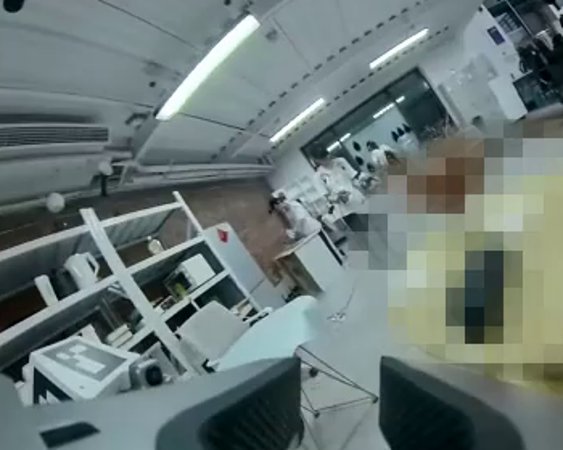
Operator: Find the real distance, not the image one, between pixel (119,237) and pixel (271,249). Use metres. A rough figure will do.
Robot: 2.68 metres
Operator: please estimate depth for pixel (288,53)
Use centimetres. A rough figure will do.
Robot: 283 centimetres
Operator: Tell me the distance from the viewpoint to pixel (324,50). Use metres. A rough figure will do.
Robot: 3.07 metres
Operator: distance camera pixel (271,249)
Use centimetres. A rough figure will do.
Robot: 448 centimetres
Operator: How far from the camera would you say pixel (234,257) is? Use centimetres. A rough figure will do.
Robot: 278 centimetres
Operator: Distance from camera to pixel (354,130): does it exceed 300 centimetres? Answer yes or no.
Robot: yes
